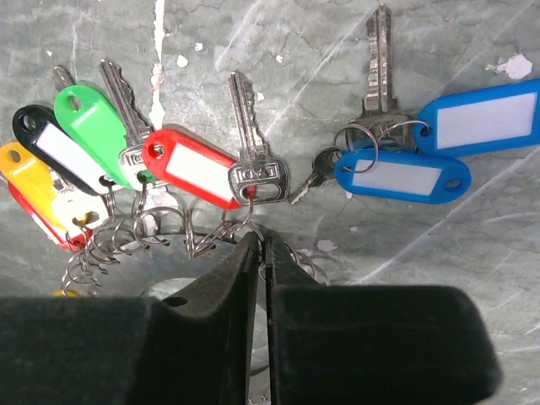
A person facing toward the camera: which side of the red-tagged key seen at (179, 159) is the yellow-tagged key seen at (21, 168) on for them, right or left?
Right.
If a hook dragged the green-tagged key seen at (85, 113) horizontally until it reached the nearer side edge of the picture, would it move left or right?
Left.
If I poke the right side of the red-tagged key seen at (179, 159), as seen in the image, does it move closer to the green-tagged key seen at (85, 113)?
Yes.
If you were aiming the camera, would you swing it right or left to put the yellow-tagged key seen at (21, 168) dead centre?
Left.
